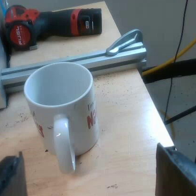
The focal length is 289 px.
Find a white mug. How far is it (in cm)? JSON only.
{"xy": [63, 109], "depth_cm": 31.1}
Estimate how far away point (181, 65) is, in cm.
151.3
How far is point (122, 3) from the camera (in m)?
1.204
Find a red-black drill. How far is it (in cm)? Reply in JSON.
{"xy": [49, 23], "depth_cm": 56.5}
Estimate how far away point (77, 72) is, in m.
0.362
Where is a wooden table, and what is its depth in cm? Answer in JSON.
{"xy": [129, 152], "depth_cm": 37.2}
